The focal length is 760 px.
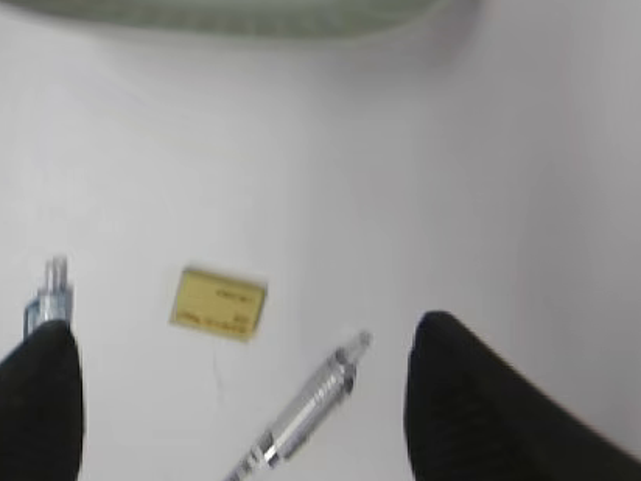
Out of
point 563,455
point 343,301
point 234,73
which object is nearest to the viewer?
point 563,455

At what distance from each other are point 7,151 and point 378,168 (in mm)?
140

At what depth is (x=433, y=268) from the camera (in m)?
0.304

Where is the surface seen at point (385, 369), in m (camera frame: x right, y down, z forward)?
(0.026, 0.052, 0.311)

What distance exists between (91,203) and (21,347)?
189 millimetres

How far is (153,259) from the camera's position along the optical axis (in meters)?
0.292

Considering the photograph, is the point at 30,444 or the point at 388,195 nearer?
the point at 30,444

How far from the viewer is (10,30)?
0.268 metres

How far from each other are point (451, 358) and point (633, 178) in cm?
22.7

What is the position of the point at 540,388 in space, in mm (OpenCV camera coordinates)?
(88, 59, 320)

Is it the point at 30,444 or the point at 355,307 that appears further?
the point at 355,307

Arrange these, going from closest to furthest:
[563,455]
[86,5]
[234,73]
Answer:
1. [563,455]
2. [86,5]
3. [234,73]

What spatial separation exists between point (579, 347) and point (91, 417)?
0.197m

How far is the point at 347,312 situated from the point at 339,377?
0.026 metres

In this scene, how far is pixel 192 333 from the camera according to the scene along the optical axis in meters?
0.300

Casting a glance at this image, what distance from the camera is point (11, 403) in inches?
3.48

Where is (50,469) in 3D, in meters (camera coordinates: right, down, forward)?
(-0.036, 0.031, 0.101)

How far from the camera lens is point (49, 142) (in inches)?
10.93

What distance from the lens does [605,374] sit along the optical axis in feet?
1.052

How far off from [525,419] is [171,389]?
0.232 m

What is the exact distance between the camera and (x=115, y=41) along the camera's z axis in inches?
10.74

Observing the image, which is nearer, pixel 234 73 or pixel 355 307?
pixel 234 73

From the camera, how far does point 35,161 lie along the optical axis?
278 millimetres
